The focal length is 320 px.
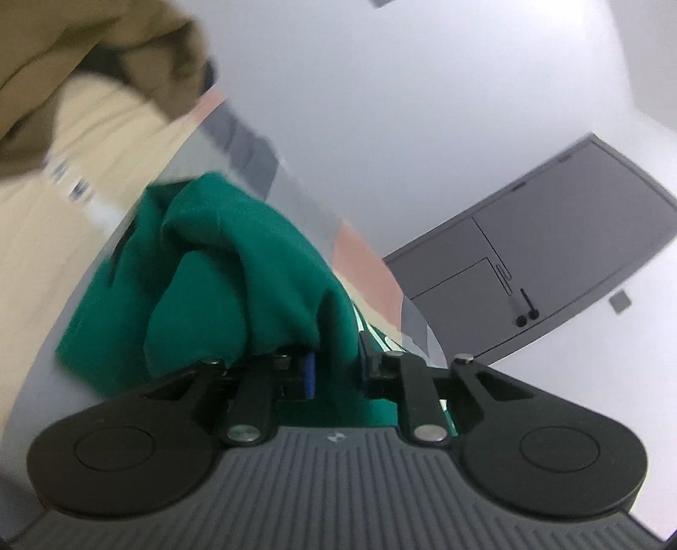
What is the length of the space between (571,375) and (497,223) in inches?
36.56

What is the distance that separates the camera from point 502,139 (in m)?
1.489

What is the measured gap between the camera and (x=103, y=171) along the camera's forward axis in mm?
233

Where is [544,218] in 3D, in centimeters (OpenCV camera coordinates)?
(108.3, -28.3, 140.2)

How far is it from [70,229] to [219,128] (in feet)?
1.065

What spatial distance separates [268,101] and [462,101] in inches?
37.04

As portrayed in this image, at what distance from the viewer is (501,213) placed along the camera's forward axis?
5.290 ft

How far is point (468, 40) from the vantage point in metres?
1.117

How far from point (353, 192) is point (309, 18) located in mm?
934

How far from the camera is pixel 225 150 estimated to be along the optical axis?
0.433 meters

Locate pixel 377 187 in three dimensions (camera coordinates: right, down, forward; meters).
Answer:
(0.207, -0.452, 1.654)

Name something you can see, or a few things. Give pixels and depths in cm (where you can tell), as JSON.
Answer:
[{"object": "brown garment", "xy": [84, 51]}, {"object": "grey door", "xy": [549, 254], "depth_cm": 129.5}, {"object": "green garment", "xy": [220, 271]}]

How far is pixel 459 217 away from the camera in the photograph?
1806mm

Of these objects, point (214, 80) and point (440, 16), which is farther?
point (440, 16)

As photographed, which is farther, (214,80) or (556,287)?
(556,287)

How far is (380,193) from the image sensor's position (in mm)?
1687

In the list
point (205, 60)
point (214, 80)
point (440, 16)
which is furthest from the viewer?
point (440, 16)

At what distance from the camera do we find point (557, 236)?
4.271 feet
